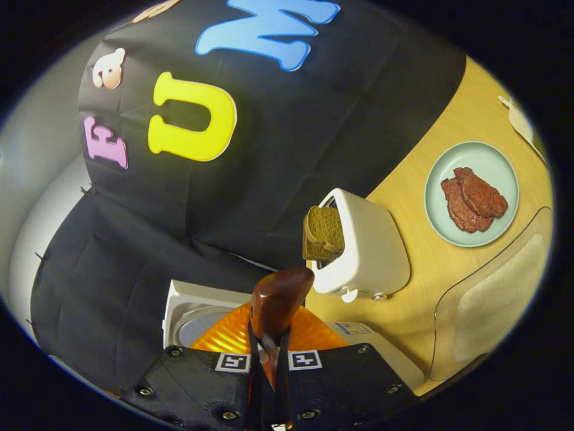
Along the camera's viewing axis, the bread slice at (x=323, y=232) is 33 cm out.
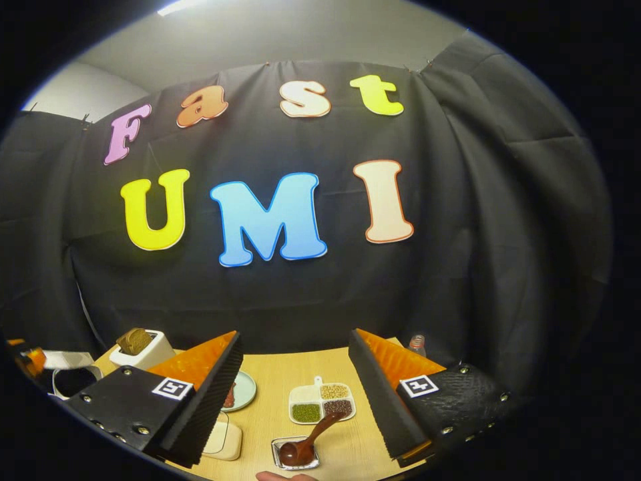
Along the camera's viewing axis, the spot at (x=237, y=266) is 62 cm out.
